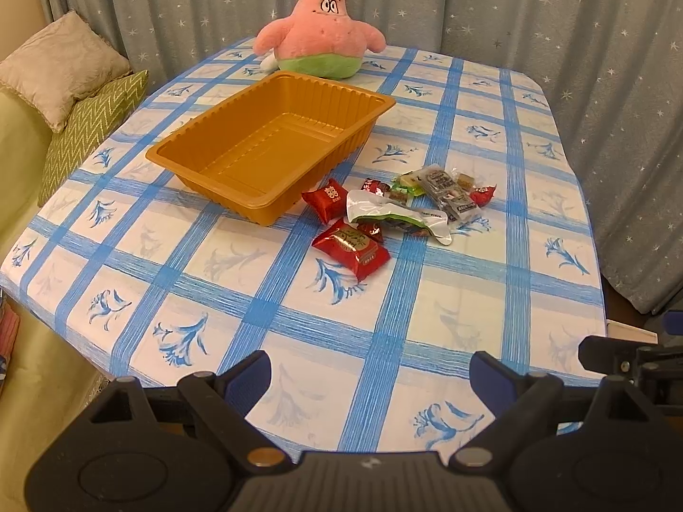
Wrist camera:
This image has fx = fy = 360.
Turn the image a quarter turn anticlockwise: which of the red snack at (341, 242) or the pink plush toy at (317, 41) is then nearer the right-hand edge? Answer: the red snack
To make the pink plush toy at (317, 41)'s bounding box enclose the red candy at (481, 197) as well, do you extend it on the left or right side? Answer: right
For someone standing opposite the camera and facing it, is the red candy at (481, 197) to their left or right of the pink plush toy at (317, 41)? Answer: left
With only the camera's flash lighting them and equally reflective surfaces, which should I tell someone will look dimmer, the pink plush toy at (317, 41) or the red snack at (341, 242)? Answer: the pink plush toy
